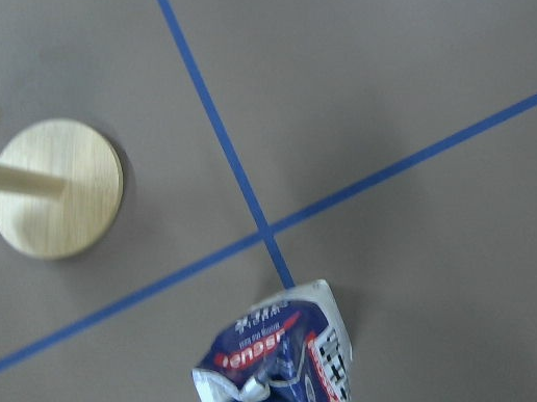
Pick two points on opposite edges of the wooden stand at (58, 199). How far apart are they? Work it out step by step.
True size ≈ 14.6 cm
Edges: (58, 119), (58, 258)
Size in the image = 258 − 119 = 139 px
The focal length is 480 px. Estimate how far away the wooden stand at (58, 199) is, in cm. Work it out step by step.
Depth = focal length × true size ÷ size in the image = 480 × 14.6 ÷ 139 = 50.4 cm
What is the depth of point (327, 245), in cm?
46.6
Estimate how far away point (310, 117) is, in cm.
50.5
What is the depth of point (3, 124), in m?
0.544
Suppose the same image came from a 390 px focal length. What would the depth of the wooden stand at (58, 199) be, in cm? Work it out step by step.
Depth = focal length × true size ÷ size in the image = 390 × 14.6 ÷ 139 = 41.0 cm
